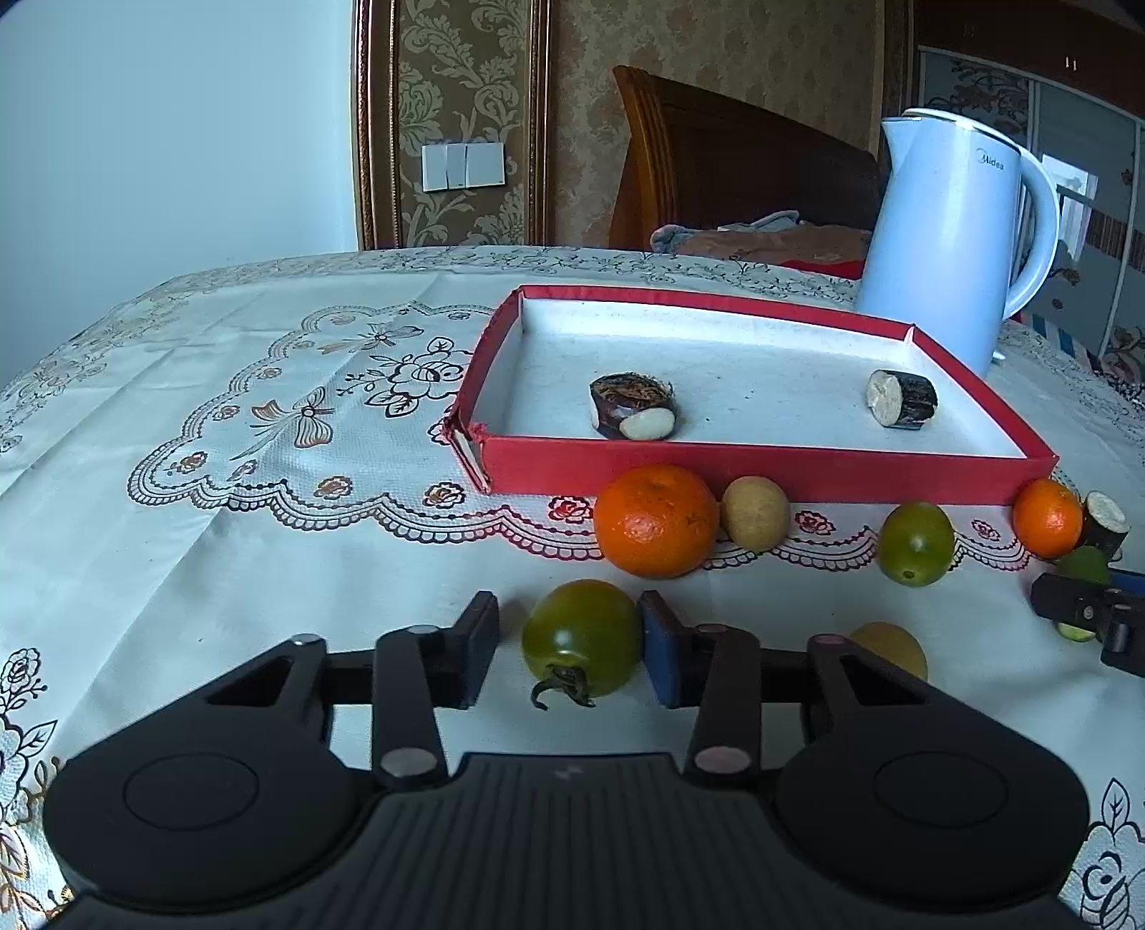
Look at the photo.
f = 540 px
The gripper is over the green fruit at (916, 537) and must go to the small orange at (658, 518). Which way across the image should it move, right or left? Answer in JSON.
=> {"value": "left"}
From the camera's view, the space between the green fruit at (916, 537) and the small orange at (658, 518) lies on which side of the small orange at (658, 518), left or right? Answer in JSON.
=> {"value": "right"}
